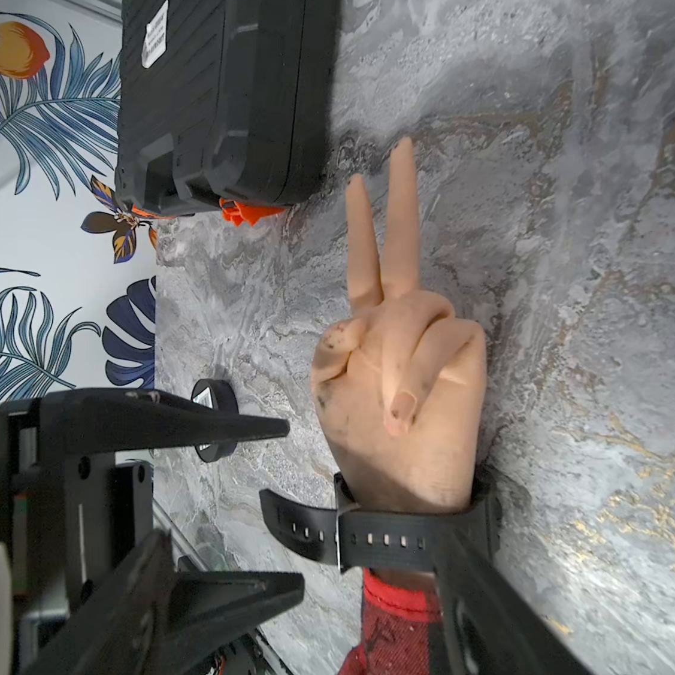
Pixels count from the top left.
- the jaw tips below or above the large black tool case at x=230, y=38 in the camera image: Below.
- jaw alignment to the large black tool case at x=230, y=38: Left: 5.2 cm; up: 12.7 cm.
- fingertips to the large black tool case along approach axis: 25.1 cm.
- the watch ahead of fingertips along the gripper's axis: 4.4 cm.
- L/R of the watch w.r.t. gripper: Right.
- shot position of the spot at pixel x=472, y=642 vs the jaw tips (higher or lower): Lower.
